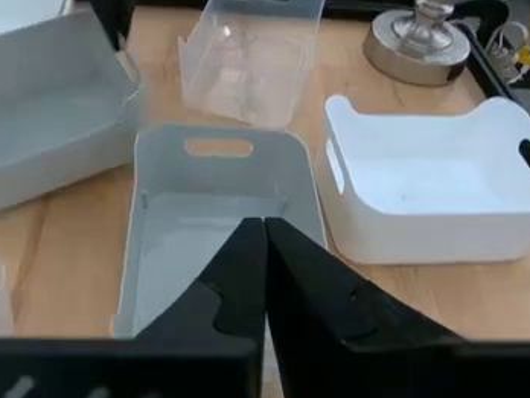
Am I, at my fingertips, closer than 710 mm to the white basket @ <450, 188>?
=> Yes.
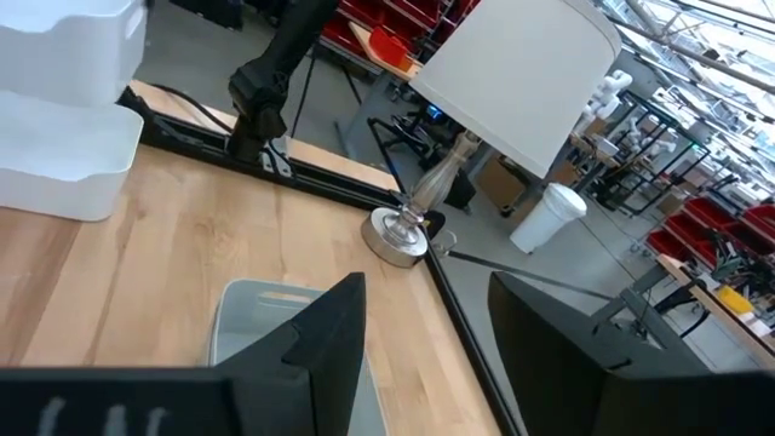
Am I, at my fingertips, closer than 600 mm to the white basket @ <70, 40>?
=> Yes.
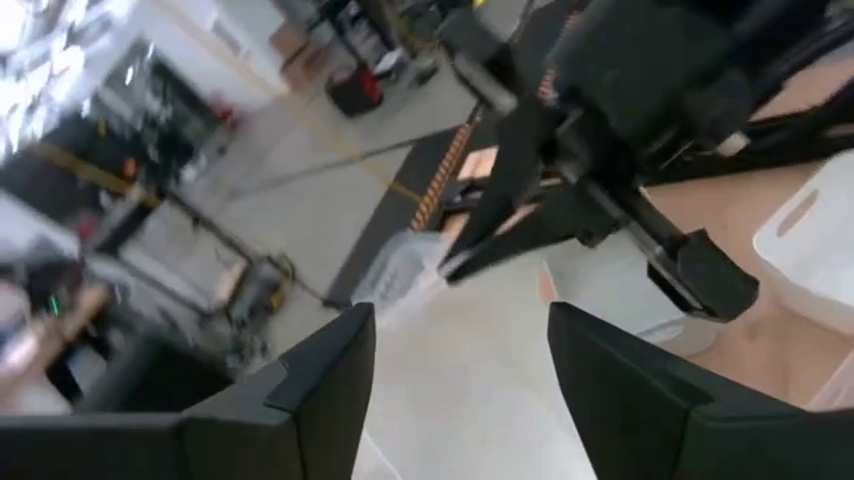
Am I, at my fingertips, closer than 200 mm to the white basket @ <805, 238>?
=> No.
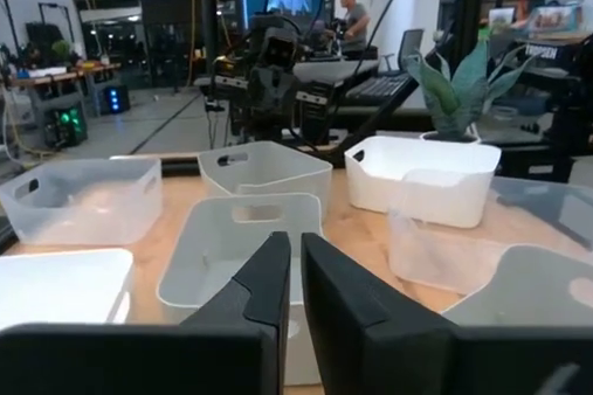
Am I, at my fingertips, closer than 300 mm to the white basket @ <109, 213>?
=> No.
